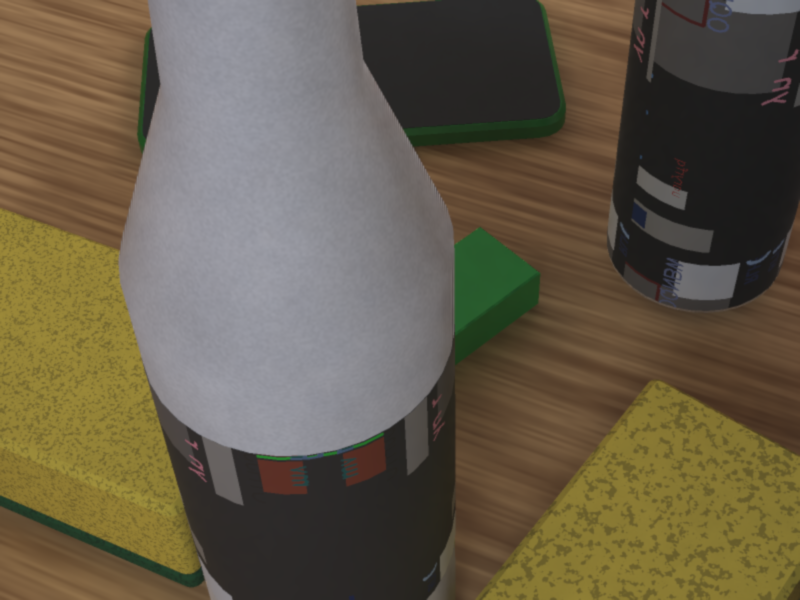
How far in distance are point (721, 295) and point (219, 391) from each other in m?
0.207

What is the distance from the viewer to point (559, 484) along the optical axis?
14.82 inches

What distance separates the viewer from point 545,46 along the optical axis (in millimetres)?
480

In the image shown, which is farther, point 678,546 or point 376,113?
point 678,546

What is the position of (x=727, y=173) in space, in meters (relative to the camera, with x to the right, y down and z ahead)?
(0.086, -0.033, 0.364)

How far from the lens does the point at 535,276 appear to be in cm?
40.5

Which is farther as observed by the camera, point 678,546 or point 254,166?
point 678,546

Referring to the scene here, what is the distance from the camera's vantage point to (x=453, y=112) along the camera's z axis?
46.0cm

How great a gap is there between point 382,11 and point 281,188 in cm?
29.5

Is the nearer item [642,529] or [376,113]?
[376,113]

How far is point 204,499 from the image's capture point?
0.892 ft

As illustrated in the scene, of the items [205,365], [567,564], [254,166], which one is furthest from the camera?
[567,564]

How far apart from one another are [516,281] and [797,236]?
0.310ft

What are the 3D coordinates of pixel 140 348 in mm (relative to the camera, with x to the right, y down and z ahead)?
(-47, 9, 250)

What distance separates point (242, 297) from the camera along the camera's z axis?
22.2 cm

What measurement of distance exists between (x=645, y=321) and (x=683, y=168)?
0.199 ft

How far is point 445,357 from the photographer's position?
258 mm

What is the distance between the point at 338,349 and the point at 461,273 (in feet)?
0.591

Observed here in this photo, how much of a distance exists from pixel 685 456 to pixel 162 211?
6.60 inches

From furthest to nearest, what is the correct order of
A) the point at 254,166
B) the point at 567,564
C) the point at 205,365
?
the point at 567,564 > the point at 205,365 > the point at 254,166

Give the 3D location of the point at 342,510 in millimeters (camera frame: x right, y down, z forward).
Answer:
(-11, 40, 263)

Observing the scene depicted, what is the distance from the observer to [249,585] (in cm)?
29.0

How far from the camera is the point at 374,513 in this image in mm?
269
